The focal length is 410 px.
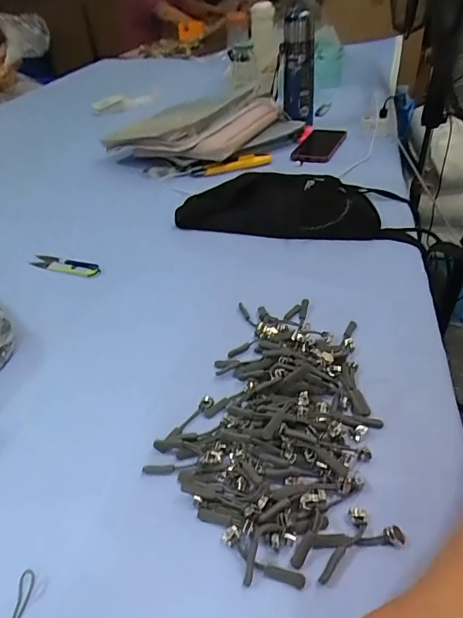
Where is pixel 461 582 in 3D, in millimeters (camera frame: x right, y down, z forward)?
(101, 120, 182)

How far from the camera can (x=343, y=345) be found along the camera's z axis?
41.1 cm

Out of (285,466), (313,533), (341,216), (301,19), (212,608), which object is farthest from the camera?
(301,19)

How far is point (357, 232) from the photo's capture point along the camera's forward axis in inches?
22.23

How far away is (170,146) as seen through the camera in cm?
74.2

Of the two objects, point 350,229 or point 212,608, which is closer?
point 212,608

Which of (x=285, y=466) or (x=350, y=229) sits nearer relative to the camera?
(x=285, y=466)

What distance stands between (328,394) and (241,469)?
0.107 metres

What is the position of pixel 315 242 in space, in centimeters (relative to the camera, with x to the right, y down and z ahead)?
(11.7, -9.1, 57.1)

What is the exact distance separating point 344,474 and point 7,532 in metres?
0.268

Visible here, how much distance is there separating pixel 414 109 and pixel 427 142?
34.2cm

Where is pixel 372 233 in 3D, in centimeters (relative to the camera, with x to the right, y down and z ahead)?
(19.3, -10.3, 56.5)

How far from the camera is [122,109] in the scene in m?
1.089

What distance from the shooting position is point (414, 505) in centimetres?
29.3

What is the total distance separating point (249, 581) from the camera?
0.263m

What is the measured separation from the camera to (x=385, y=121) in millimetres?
852

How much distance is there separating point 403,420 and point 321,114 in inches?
35.17

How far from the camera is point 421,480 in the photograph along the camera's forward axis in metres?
0.308

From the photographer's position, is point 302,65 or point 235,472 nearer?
point 235,472

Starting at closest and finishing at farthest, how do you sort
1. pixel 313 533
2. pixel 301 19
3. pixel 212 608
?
pixel 212 608 → pixel 313 533 → pixel 301 19

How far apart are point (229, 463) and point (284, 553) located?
0.075m

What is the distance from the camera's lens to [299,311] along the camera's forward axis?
0.465m

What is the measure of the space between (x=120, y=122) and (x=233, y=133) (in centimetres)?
40.6
